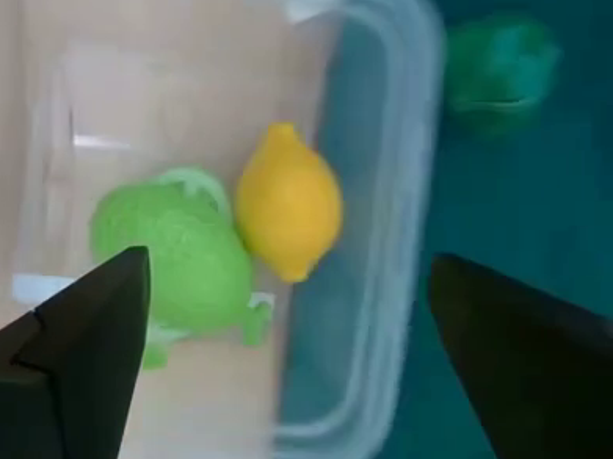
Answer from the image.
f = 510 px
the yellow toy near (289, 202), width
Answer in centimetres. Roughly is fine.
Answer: My estimate is 5 centimetres.
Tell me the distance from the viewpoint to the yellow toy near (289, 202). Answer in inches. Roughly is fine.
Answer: Close to 8 inches.
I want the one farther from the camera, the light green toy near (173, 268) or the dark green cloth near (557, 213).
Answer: The dark green cloth is deeper.
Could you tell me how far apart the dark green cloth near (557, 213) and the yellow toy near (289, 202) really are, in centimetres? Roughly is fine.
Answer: Looks like 14 centimetres.
